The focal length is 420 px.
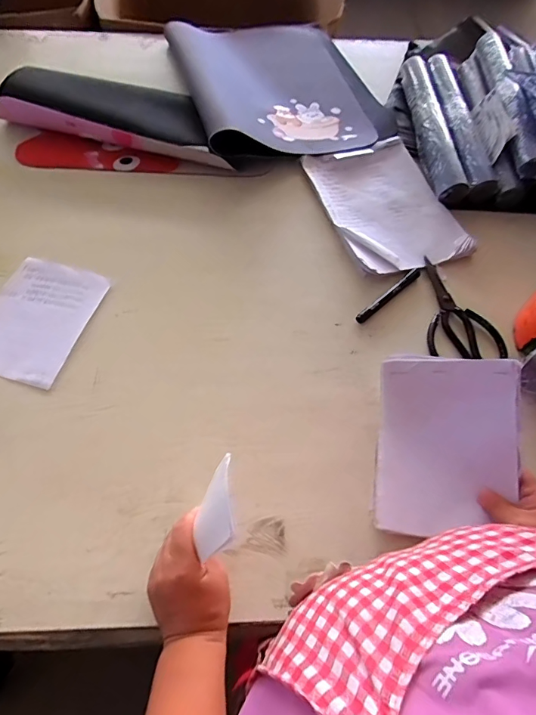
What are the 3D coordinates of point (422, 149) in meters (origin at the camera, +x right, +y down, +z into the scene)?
(0.288, -0.389, 0.778)

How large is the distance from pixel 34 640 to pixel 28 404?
262 mm

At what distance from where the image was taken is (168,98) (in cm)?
78.5

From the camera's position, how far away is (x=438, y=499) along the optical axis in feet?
1.65

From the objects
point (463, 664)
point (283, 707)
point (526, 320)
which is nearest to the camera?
point (463, 664)

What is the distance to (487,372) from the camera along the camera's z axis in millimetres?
488

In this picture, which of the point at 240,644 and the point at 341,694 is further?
the point at 240,644

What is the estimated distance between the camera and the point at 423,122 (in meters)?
0.79

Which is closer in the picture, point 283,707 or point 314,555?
point 283,707

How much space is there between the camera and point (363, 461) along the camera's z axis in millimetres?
536

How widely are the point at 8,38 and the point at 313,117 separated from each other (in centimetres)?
72.7

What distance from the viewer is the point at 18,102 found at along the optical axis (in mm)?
751

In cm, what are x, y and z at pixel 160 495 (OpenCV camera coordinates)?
(-12.8, 16.4, 51.2)

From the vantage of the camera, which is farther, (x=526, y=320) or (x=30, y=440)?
(x=526, y=320)

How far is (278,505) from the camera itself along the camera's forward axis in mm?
512

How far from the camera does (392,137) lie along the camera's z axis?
31.12 inches

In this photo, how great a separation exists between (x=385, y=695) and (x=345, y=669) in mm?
30

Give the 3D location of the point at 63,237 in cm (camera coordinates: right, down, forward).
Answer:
(-32.8, -19.2, 67.1)

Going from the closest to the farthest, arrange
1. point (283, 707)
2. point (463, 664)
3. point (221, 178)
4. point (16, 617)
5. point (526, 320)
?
point (463, 664) < point (283, 707) < point (16, 617) < point (526, 320) < point (221, 178)

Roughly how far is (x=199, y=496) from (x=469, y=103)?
86.5 cm

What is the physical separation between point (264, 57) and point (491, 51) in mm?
468

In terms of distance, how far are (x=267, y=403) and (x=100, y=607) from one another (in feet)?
0.95

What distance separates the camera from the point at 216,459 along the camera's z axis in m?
0.53
